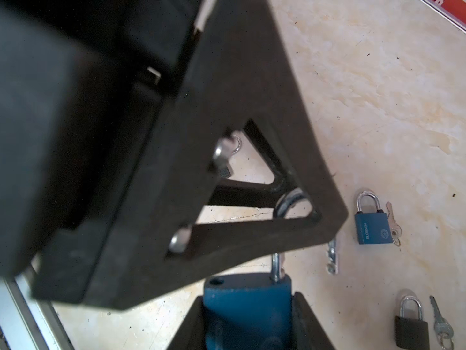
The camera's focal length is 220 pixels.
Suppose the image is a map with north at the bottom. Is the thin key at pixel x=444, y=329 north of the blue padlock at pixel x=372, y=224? Yes.
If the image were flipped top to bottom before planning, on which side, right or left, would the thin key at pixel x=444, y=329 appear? Right.
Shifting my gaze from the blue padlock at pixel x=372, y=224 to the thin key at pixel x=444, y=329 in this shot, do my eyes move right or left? Right.
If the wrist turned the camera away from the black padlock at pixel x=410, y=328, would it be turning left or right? Left.
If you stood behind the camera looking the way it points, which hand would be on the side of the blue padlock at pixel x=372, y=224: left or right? Right.
